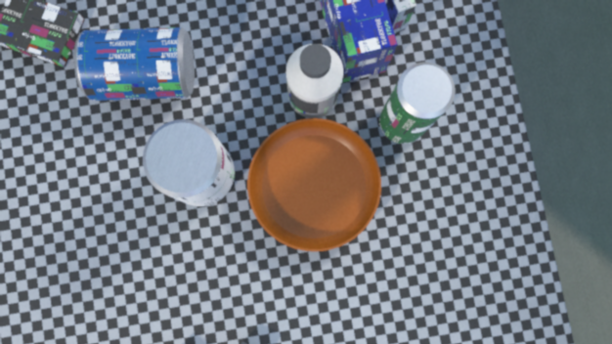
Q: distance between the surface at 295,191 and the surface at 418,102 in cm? 18.3
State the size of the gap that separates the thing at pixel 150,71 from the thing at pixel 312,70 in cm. 10.5
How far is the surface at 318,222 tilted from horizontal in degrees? 0
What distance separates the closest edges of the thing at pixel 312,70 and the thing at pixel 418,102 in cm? 5.1
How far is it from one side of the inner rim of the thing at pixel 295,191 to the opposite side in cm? 13.8
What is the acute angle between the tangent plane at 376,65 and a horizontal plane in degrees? 90
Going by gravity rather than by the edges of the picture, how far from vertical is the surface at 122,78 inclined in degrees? 49
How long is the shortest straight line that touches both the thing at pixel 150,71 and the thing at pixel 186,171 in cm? 4.1
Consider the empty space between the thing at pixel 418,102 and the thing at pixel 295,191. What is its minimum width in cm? 2.6
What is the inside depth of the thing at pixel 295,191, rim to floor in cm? 2.0
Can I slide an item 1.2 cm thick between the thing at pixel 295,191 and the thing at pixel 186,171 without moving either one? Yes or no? Yes
